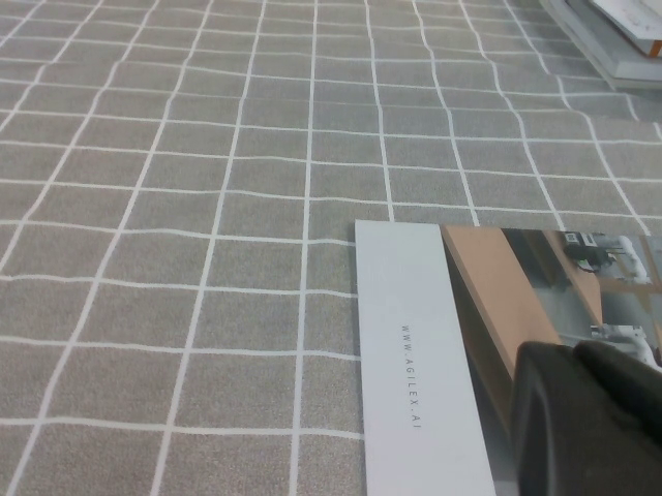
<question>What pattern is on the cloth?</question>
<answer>White grid lines on grey</answer>
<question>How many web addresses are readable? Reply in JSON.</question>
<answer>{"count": 1}</answer>
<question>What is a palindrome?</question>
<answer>A palindrome is a word or phrase that reads the same forwards and backwards.</answer>
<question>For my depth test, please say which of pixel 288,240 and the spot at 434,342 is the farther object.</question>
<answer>pixel 288,240</answer>
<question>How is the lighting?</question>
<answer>The lighting is soft and even, with no harsh shadows.</answer>
